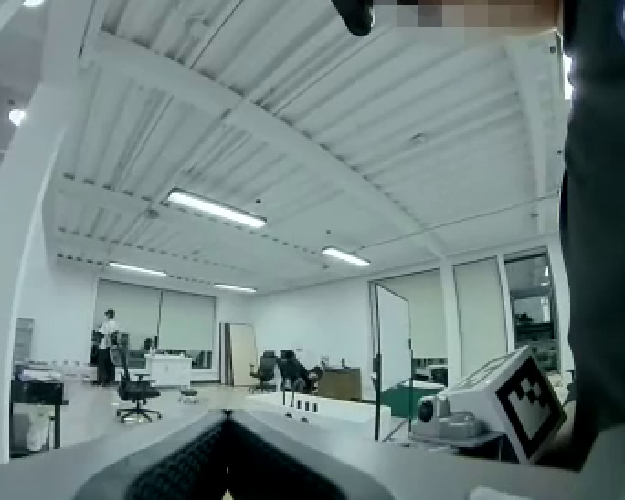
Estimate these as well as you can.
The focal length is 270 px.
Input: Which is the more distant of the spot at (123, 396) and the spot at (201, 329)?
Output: The spot at (201, 329)
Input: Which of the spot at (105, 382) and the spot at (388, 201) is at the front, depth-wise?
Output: The spot at (388, 201)
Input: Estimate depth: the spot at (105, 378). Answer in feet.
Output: 14.3 ft
